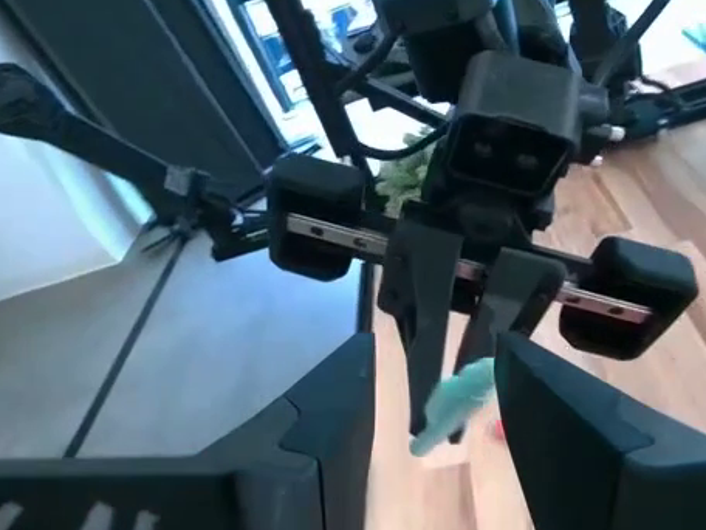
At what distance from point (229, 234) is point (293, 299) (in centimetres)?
151.9

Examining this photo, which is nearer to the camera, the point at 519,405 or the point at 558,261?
the point at 519,405

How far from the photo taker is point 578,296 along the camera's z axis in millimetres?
200

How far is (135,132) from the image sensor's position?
9.798 ft

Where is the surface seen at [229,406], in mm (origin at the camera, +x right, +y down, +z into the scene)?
(-465, 543, 1962)

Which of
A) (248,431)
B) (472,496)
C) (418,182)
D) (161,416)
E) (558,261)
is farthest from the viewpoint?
(161,416)

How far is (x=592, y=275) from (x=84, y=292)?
353.5 centimetres

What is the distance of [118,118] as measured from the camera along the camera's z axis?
293.7cm

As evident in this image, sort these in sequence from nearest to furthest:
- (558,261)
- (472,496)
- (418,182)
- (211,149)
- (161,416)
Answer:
(558,261)
(472,496)
(418,182)
(161,416)
(211,149)

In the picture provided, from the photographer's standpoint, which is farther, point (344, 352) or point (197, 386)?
point (197, 386)

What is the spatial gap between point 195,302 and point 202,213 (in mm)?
1950

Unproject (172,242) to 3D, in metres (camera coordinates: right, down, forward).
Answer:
(-1.156, -0.145, 3.352)

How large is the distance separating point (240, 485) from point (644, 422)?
0.179 feet

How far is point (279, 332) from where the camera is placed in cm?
219.9

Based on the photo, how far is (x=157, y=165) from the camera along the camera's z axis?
730mm

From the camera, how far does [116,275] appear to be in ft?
10.81

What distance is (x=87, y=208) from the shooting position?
3229 millimetres

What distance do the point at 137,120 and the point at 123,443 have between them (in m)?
1.80

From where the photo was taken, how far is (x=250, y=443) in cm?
6.1

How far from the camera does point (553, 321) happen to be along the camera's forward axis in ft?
1.64

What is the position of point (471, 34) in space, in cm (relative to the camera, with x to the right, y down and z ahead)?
(5.5, -10.5, 22.6)

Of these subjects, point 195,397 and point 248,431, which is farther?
point 195,397

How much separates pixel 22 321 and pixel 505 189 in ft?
12.34
